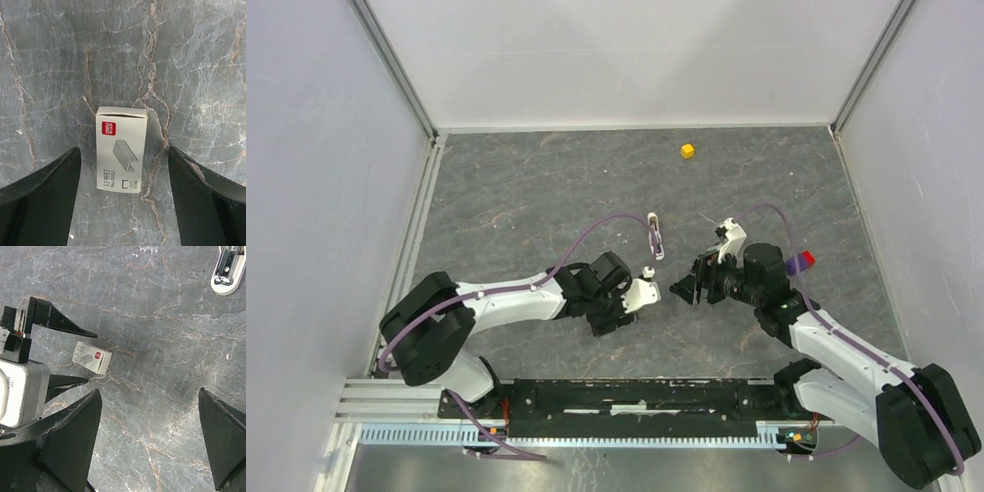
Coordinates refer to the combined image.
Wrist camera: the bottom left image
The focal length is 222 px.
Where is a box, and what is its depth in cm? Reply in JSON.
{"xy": [92, 358], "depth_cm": 28.8}
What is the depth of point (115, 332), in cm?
29.6
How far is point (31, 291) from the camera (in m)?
0.43
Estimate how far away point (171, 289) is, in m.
0.26
